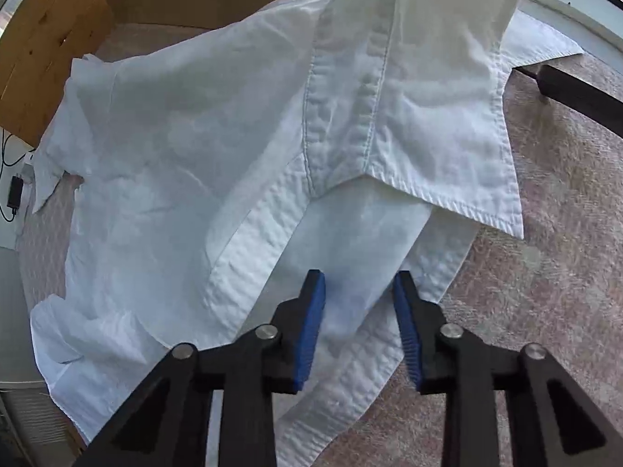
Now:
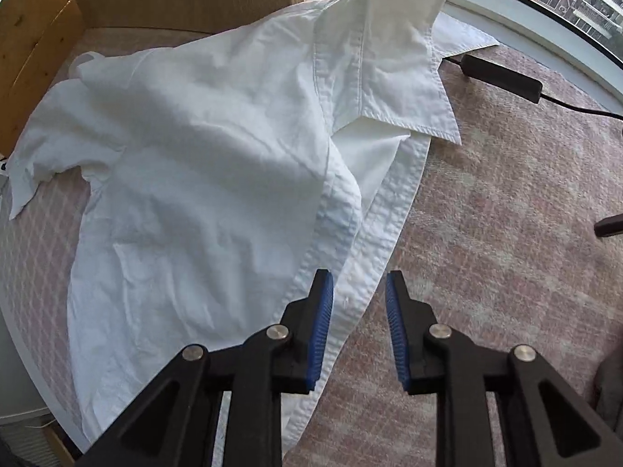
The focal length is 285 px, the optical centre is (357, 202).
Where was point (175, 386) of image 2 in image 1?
on the gripper
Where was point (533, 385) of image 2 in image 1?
on the gripper
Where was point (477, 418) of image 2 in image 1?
on the gripper
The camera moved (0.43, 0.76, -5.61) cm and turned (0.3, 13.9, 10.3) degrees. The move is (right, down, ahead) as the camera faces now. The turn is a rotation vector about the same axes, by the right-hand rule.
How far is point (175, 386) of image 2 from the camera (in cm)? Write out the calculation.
In image 1: it moves with the camera, so can't triangulate
Depth by eye ≈ 5.3 cm
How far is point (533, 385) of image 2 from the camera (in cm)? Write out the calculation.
In image 1: it moves with the camera, so can't triangulate
Depth by eye ≈ 5.1 cm
